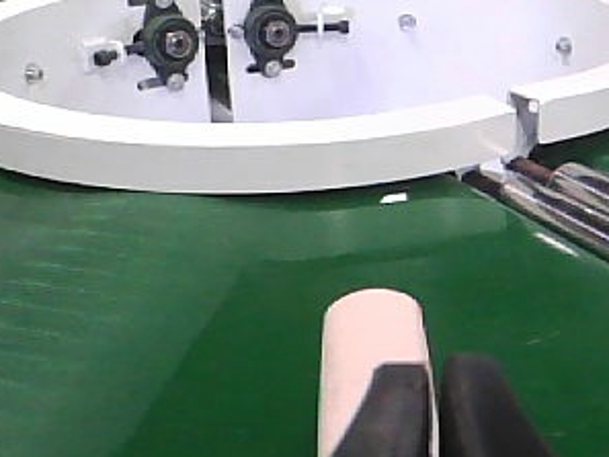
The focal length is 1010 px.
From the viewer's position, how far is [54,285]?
0.541m

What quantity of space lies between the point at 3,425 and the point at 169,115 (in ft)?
2.291

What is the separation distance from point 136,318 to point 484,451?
16.72 inches

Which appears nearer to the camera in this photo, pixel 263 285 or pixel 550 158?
pixel 263 285

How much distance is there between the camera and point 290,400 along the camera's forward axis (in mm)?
437

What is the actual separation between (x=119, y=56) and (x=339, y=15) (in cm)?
24.8

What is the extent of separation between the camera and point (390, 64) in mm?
1149

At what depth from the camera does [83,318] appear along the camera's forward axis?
509 millimetres

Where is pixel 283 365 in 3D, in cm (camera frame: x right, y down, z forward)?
(-0.8, 6.1, 46.1)

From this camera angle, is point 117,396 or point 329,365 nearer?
point 329,365

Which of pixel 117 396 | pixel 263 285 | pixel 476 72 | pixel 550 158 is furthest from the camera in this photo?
pixel 476 72

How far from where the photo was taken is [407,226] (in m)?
0.589

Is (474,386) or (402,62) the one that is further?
(402,62)

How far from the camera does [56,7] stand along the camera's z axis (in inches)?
38.93

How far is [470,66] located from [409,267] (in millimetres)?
615

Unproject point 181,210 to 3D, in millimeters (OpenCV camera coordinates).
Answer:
(-72, -11, 619)

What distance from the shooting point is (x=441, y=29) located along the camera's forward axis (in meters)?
1.118

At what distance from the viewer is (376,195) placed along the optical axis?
630 millimetres

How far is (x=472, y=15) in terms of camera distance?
1096 mm

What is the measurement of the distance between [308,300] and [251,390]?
80 millimetres

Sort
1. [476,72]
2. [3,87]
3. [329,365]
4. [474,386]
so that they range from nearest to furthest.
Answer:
[474,386]
[329,365]
[3,87]
[476,72]

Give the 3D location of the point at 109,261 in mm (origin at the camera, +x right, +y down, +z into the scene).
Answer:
(-103, 17, 564)

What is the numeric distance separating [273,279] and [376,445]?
44.0 centimetres
